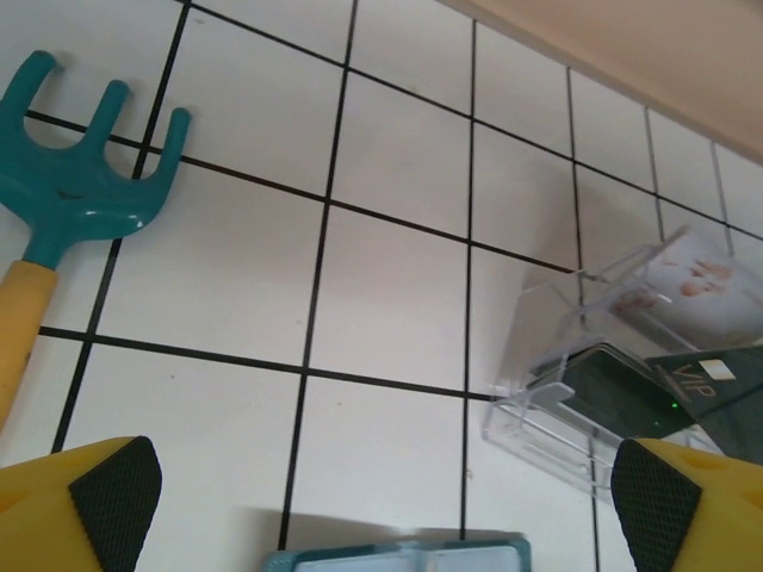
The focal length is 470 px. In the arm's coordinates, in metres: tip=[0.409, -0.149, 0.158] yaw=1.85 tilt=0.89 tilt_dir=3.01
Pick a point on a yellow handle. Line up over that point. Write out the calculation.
Yellow handle: pixel (18, 325)
Spot straight below the gripper: (244, 453)
Offset right in the image ≈ -0.094 m
Offset up in the image ≈ 0.046 m
Image right, in the arm's axes = (cos(yaw), sin(yaw)) = (cos(1.85), sin(1.85)) = (-0.276, 0.961)
Image up, in the arm's axes = (-sin(yaw), cos(yaw)) = (-0.961, -0.276)
Move = offset right × image right + offset up × image up = -0.094 × (-0.276, 0.961) + 0.046 × (-0.961, -0.276) = (-0.018, -0.103) m
Goal = tip + move = (0.409, -0.149) + (-0.018, -0.103) = (0.391, -0.252) m
Length of the move = √((-0.018)² + (-0.103)²) = 0.105 m
Lined up before the move (within 0.02 m)? 0.105 ≥ 0.02, so no
